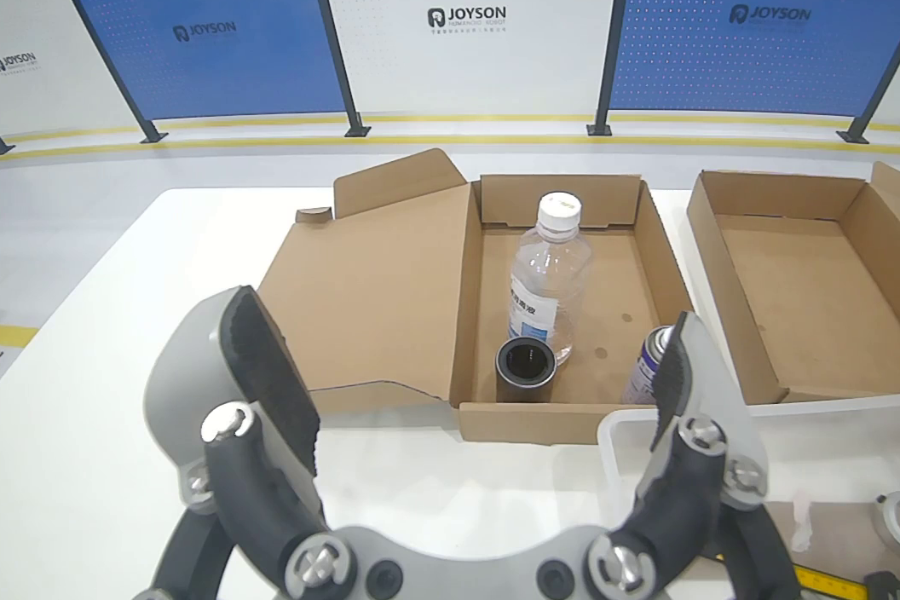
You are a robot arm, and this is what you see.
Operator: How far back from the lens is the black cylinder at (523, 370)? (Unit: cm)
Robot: 35.3 cm
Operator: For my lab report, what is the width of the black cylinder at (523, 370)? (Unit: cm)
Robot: 5.0 cm
